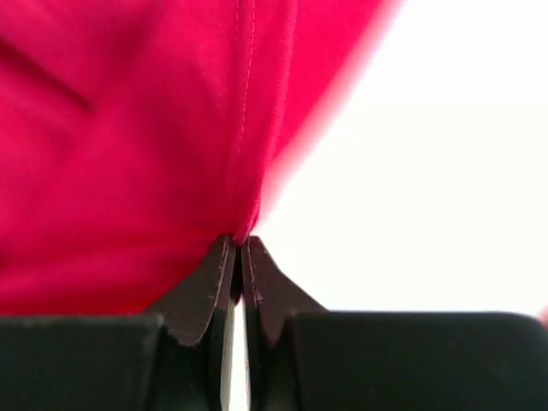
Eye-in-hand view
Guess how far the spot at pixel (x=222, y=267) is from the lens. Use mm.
110 millimeters
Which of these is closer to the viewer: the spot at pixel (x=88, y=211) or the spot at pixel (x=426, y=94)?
The spot at pixel (x=88, y=211)
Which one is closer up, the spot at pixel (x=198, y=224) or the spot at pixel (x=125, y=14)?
The spot at pixel (x=125, y=14)
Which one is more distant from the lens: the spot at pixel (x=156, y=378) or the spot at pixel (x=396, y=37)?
The spot at pixel (x=396, y=37)
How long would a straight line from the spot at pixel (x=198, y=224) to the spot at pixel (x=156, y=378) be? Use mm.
142 millimeters
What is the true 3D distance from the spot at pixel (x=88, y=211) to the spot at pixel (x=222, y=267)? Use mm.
82 millimeters
